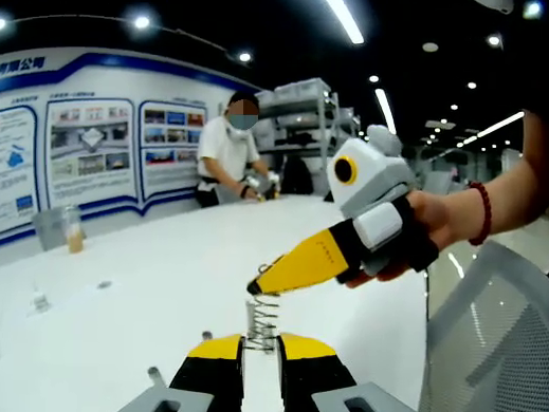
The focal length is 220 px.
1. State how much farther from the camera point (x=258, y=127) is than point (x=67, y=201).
1.62 meters.
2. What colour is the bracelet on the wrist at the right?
The bracelet is dark red.
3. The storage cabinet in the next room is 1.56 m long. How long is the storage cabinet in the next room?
The storage cabinet in the next room is 1.56 m long.
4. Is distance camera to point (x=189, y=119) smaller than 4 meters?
Yes.
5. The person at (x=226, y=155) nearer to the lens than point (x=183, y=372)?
No.
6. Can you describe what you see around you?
A metal spring stands between my gripper's fingertips, and a hand-held gripper is reaching toward it from the right. Beyond the table, a masked person in a white shirt stands in front of shelves, with large information panels on the wall to the left. The ceiling is dark with bright lights.
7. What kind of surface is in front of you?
It is a large, smooth white tabletop.
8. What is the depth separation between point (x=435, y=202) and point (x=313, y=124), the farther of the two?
3.46 meters.
